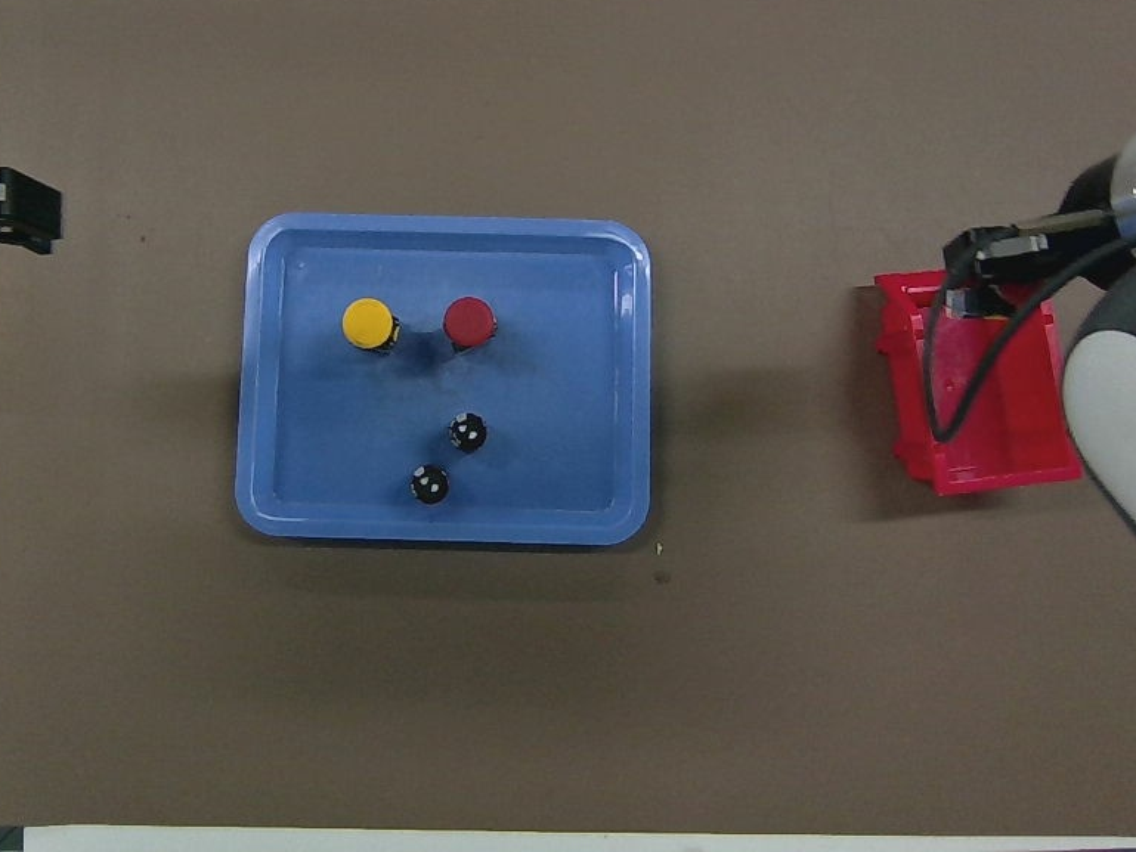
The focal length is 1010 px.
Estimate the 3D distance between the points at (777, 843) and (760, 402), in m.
0.353
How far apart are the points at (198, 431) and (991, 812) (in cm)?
71.4
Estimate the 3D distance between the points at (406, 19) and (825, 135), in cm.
37.9
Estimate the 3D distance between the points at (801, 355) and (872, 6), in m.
0.317
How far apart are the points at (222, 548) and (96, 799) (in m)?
0.219
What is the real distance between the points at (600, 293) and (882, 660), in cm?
37.6
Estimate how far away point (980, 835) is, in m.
0.810
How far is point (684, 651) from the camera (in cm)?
82.4
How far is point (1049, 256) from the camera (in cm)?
53.3
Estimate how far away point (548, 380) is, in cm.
85.0
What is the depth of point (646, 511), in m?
0.834
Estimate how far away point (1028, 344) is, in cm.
80.0
